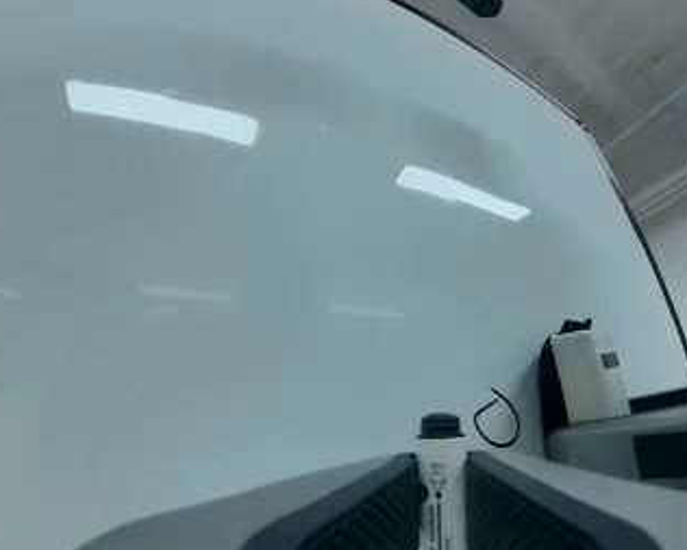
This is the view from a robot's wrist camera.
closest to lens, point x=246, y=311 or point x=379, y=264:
point x=246, y=311
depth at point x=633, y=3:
0.852 meters
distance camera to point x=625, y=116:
1.325 meters
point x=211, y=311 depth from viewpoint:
0.128 meters
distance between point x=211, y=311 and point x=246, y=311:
0.013 meters
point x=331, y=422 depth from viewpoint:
0.125 meters
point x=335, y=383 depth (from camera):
0.133 meters
